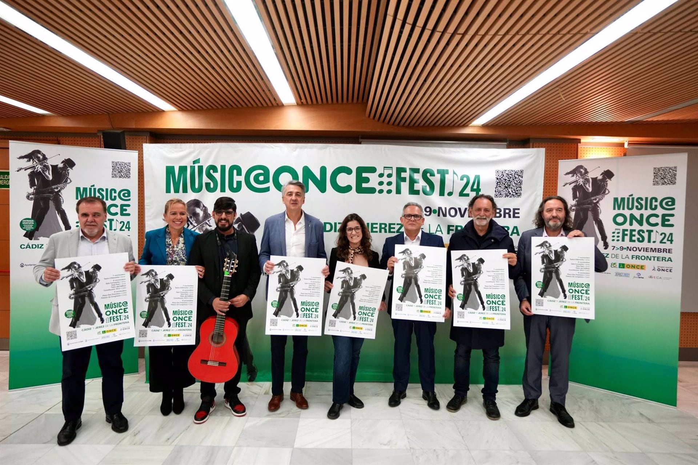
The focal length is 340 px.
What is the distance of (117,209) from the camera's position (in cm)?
404

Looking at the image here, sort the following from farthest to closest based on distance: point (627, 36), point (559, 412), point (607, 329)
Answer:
point (607, 329)
point (559, 412)
point (627, 36)

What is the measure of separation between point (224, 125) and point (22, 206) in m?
2.39

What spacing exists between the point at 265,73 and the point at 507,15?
7.69 feet

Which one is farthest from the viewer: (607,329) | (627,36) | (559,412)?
(607,329)

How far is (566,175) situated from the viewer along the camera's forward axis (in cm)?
409

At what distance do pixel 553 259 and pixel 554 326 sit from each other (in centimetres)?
65

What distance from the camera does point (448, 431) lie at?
9.90 ft

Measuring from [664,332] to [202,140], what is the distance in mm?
6184

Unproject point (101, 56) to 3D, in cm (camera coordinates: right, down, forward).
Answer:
(-226, -162, 316)

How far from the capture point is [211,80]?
12.3ft

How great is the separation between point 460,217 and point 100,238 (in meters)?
3.58

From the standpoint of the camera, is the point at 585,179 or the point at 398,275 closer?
the point at 398,275

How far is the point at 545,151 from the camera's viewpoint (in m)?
5.01

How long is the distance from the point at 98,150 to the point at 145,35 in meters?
1.76

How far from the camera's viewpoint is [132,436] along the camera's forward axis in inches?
114

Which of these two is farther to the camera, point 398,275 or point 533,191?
point 533,191

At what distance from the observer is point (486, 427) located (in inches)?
122

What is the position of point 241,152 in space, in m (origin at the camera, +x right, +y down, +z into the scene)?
(-1.24, -0.93, 4.00)

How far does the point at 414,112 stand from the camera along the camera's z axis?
4266mm

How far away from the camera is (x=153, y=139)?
16.4 ft

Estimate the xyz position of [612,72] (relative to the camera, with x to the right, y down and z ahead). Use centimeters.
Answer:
(246, -150, 322)
